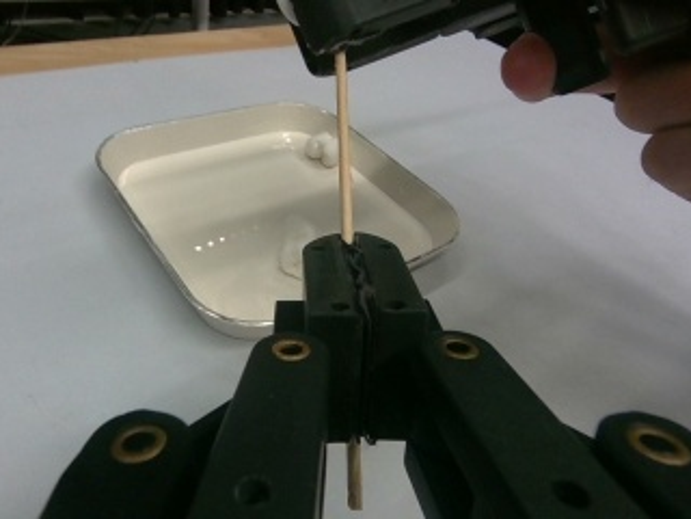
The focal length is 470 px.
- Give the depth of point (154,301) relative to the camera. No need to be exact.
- 19 cm
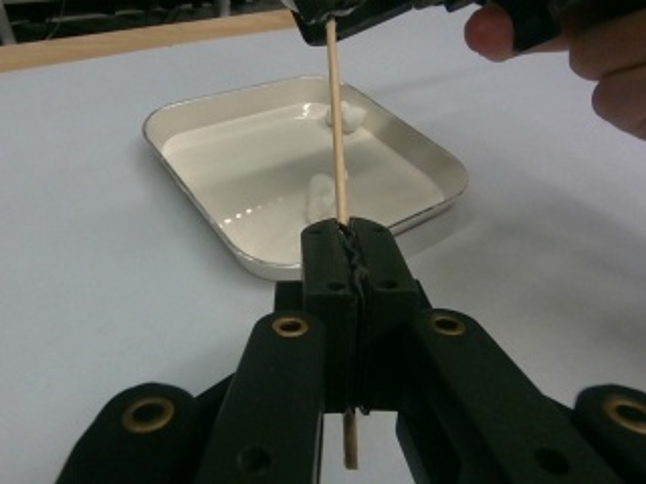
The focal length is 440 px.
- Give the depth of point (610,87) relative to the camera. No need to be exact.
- 15 cm
